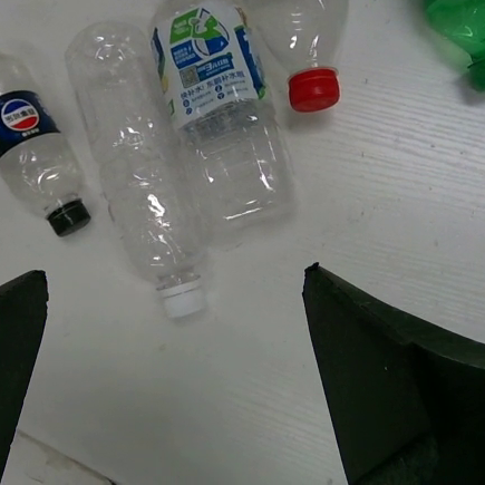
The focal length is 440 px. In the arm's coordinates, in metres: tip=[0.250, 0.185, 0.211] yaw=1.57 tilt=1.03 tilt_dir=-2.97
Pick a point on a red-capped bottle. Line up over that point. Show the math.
Red-capped bottle: pixel (300, 17)
Spot straight below the gripper: (256, 277)
Error right in the image ≈ 0.043 m
Error up in the image ≈ 0.161 m
Image right, in the arm's axes = (cos(yaw), sin(yaw)) = (cos(1.57), sin(1.57)) = (0.001, 1.000)
Image up, in the arm's axes = (-sin(yaw), cos(yaw)) = (-1.000, 0.001)
Move = error right · image right + error up · image up = 0.043 · (0.001, 1.000) + 0.161 · (-1.000, 0.001) = (-0.161, 0.043) m
Target = tip + move = (0.250, 0.185) + (-0.161, 0.043) = (0.089, 0.228) m
Distance to move = √((-0.161)² + 0.043²) = 0.167 m
Lined up already (within 0.02 m)? 0.167 ≥ 0.02, so no
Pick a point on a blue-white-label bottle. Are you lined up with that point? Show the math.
Blue-white-label bottle: pixel (216, 106)
Spot straight below the gripper: (256, 277)
Error right in the image ≈ -0.009 m
Error up in the image ≈ 0.103 m
Image right, in the arm's axes = (cos(yaw), sin(yaw)) = (cos(1.57), sin(1.57)) = (0.001, 1.000)
Image up, in the arm's axes = (-sin(yaw), cos(yaw)) = (-1.000, 0.001)
Move = error right · image right + error up · image up = -0.009 · (0.001, 1.000) + 0.103 · (-1.000, 0.001) = (-0.103, -0.009) m
Target = tip + move = (0.250, 0.185) + (-0.103, -0.009) = (0.147, 0.176) m
Distance to move = √((-0.103)² + (-0.009)²) = 0.103 m
Lined up (within 0.02 m)? 0.103 ≥ 0.02, so no
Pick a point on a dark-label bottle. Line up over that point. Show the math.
Dark-label bottle: pixel (22, 149)
Spot straight below the gripper: (256, 277)
Error right in the image ≈ -0.159 m
Error up in the image ≈ 0.095 m
Image right, in the arm's axes = (cos(yaw), sin(yaw)) = (cos(1.57), sin(1.57)) = (0.001, 1.000)
Image up, in the arm's axes = (-sin(yaw), cos(yaw)) = (-1.000, 0.001)
Move = error right · image right + error up · image up = -0.159 · (0.001, 1.000) + 0.095 · (-1.000, 0.001) = (-0.095, -0.159) m
Target = tip + move = (0.250, 0.185) + (-0.095, -0.159) = (0.155, 0.026) m
Distance to move = √((-0.095)² + (-0.159)²) = 0.185 m
Lined up already (within 0.02 m)? 0.185 ≥ 0.02, so no
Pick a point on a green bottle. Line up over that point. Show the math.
Green bottle: pixel (477, 0)
Spot straight below the gripper: (256, 277)
Error right in the image ≈ 0.142 m
Error up in the image ≈ 0.157 m
Image right, in the arm's axes = (cos(yaw), sin(yaw)) = (cos(1.57), sin(1.57)) = (0.001, 1.000)
Image up, in the arm's axes = (-sin(yaw), cos(yaw)) = (-1.000, 0.001)
Move = error right · image right + error up · image up = 0.142 · (0.001, 1.000) + 0.157 · (-1.000, 0.001) = (-0.157, 0.142) m
Target = tip + move = (0.250, 0.185) + (-0.157, 0.142) = (0.093, 0.327) m
Distance to move = √((-0.157)² + 0.142²) = 0.212 m
Lined up already (within 0.02 m)? 0.212 ≥ 0.02, so no
